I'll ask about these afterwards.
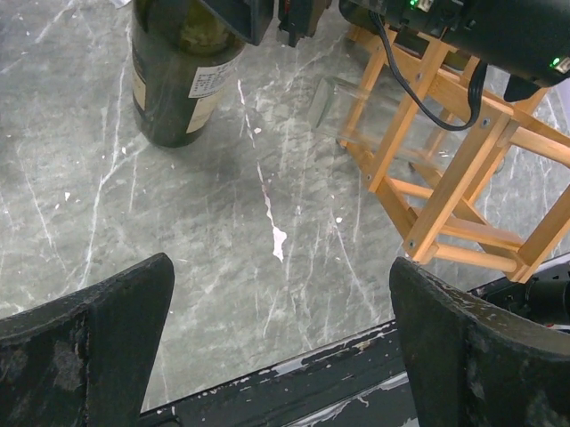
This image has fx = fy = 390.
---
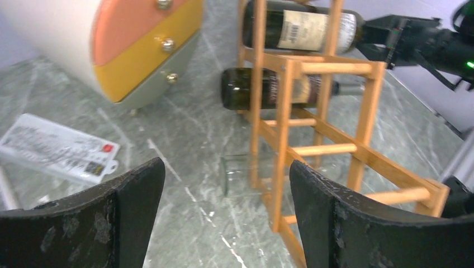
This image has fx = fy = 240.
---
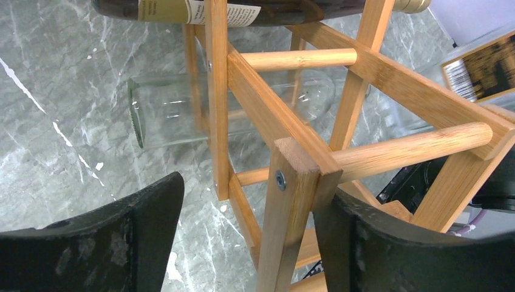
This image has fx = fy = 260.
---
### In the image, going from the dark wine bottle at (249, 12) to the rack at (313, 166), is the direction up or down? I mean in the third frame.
down

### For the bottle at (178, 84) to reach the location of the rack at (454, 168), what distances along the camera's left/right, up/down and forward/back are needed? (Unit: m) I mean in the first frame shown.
right: 0.198, down: 0.058, forward: 0.006

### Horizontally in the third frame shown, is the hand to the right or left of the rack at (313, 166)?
left

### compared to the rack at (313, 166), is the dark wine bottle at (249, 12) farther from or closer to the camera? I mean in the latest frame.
farther

